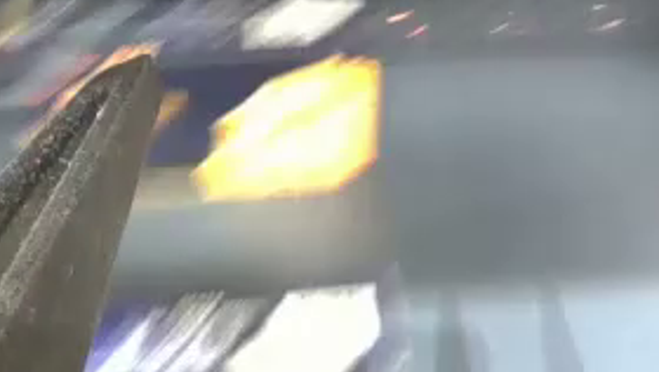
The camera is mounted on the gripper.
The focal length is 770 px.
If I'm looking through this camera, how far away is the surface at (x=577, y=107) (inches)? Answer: about 17.3 in
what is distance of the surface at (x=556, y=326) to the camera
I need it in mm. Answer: about 360 mm
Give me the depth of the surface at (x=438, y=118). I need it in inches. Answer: about 17.1 in
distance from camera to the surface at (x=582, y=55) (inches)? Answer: about 18.3 in
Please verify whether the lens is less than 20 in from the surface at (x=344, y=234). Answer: yes
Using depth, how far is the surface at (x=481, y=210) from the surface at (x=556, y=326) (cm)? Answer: about 7.0 cm
